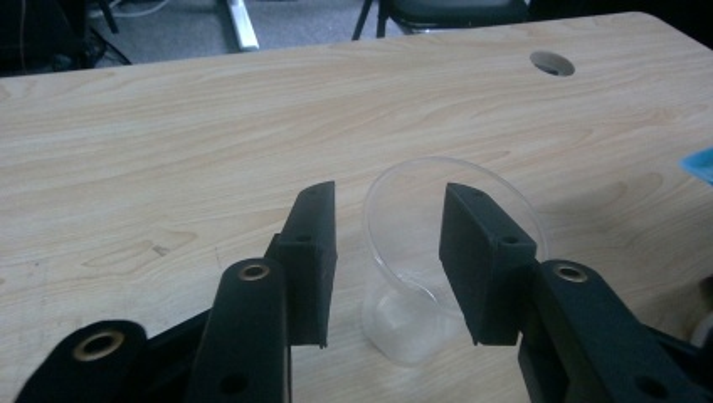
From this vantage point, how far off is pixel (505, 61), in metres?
0.394
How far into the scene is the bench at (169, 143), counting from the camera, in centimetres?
27.2
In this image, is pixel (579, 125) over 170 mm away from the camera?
Yes.
